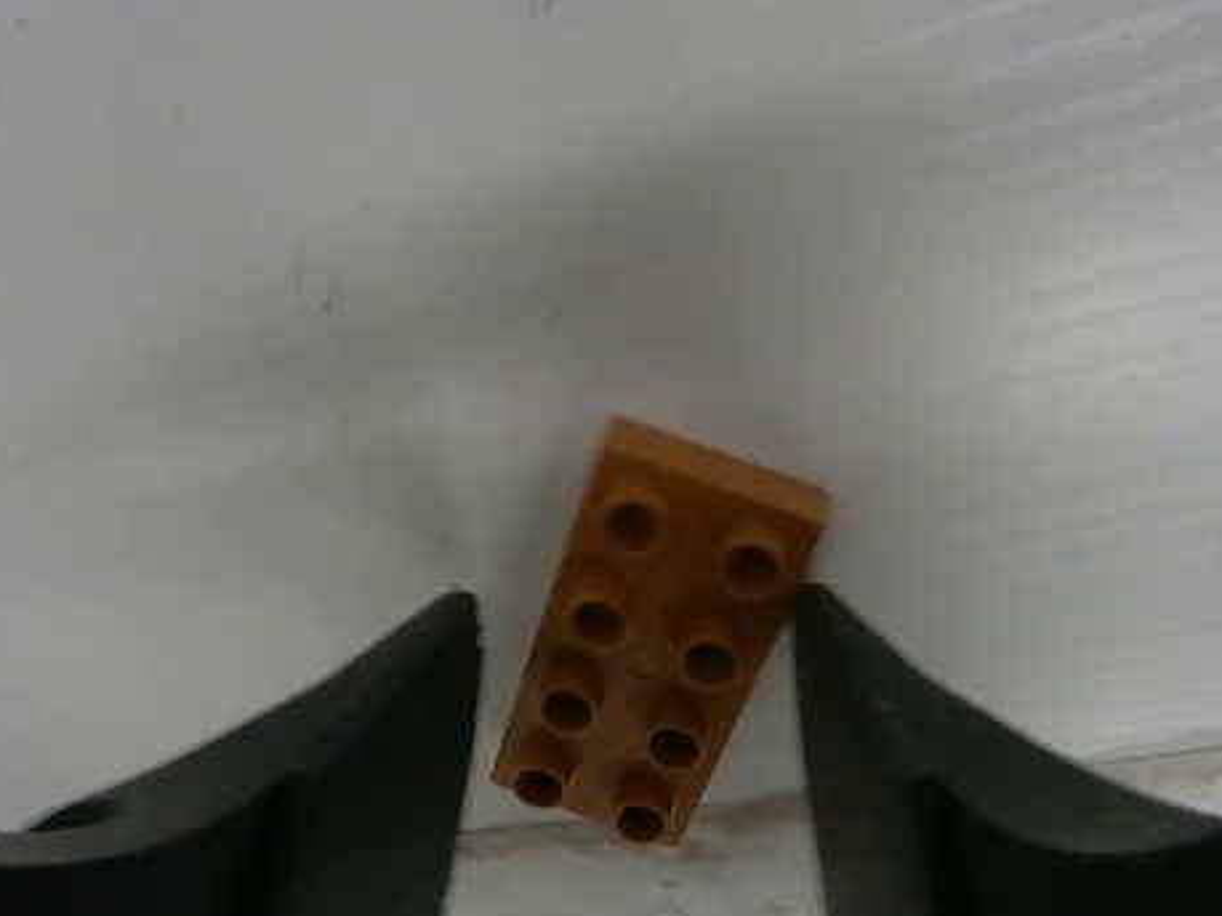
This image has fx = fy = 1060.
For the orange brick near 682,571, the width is 3 centimetres.
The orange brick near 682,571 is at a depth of 14 centimetres.
